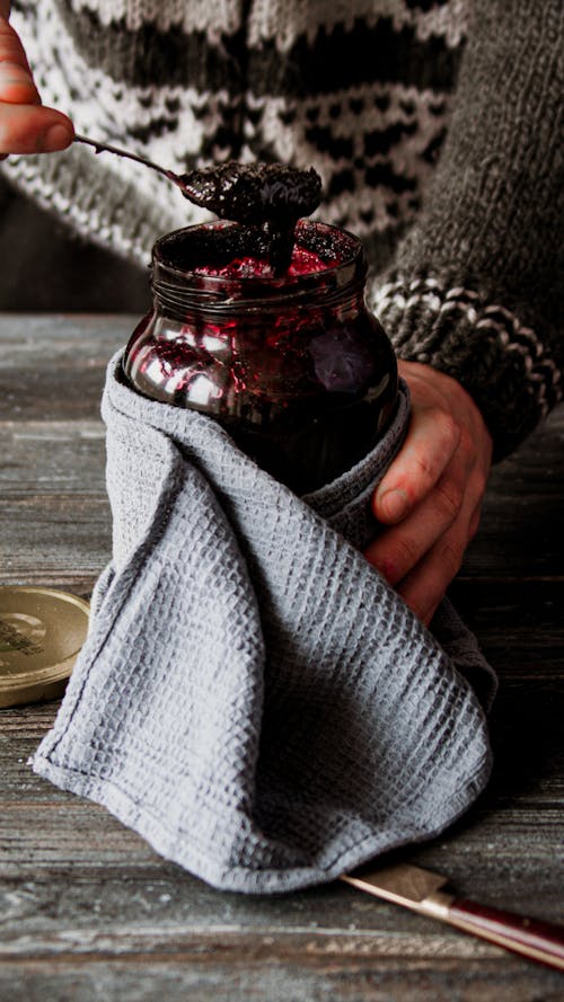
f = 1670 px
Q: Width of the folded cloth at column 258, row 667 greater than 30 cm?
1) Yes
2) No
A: 2) No
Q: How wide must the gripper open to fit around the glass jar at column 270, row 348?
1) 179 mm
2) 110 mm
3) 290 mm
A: 2) 110 mm
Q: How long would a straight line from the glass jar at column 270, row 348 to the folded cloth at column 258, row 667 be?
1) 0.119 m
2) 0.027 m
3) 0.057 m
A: 1) 0.119 m
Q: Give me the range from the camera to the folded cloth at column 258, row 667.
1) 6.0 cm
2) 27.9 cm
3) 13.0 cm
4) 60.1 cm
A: 4) 60.1 cm
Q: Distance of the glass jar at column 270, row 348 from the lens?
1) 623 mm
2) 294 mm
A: 1) 623 mm
